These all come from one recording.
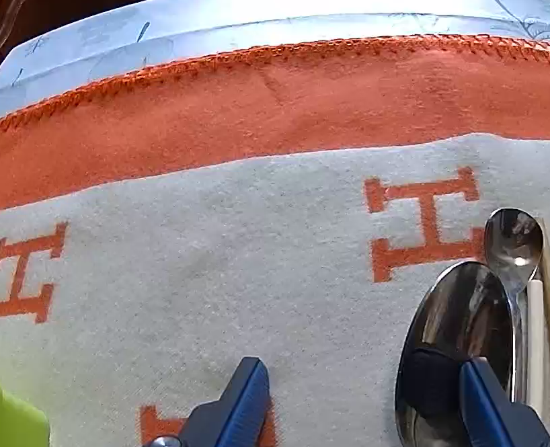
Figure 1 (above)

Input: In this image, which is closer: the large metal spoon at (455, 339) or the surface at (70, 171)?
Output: large metal spoon at (455, 339)
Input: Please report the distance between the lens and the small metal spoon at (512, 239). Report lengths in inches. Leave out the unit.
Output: 5.2
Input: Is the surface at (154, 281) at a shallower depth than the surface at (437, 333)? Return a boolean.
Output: False
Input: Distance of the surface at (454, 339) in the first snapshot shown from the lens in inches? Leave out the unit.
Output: 4.0
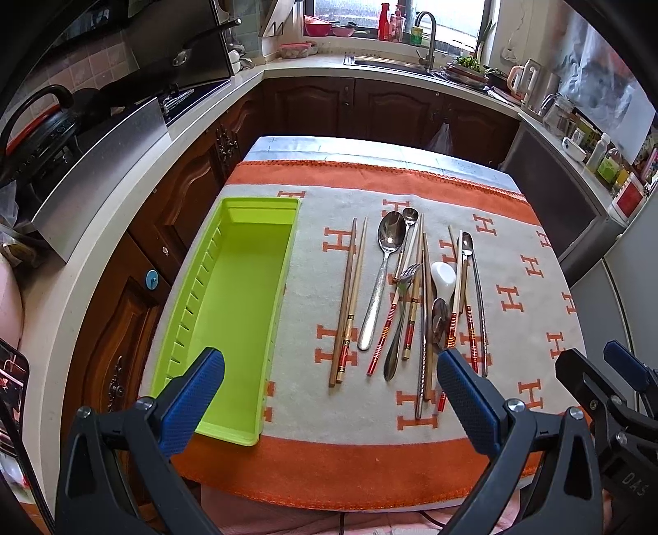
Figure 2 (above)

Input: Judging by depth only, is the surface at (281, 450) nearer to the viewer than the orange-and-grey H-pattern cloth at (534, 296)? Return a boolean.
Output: True
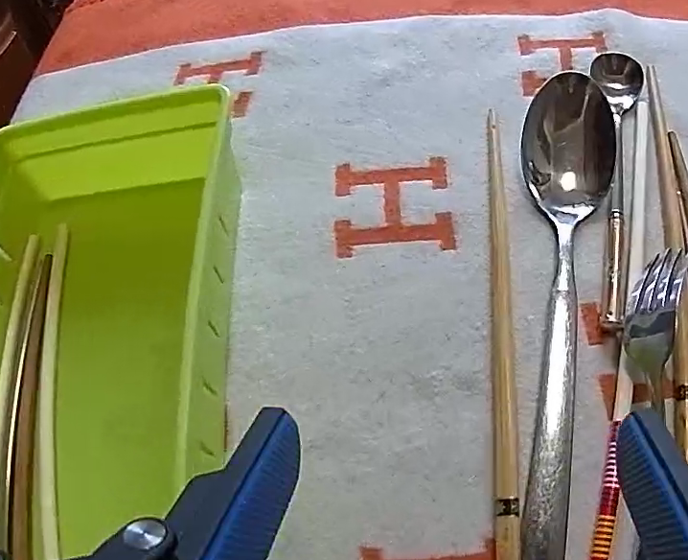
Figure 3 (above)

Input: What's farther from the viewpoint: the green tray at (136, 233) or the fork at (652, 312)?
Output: green tray
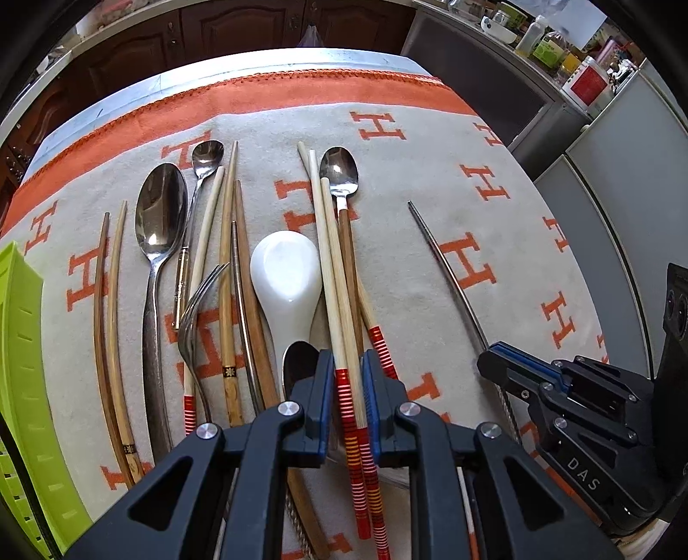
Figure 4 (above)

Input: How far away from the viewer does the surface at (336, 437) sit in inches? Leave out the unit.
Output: 4.5
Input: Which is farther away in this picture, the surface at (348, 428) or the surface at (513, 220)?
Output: surface at (513, 220)
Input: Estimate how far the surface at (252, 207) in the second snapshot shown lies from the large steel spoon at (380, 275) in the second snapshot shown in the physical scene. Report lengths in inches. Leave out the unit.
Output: 8.0
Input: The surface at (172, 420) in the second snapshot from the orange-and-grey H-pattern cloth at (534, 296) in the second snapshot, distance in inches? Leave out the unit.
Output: 18.1
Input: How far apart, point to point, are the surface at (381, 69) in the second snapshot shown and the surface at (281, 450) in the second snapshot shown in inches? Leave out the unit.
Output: 43.8
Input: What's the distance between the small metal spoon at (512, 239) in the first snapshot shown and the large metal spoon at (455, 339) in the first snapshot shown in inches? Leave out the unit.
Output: 2.2
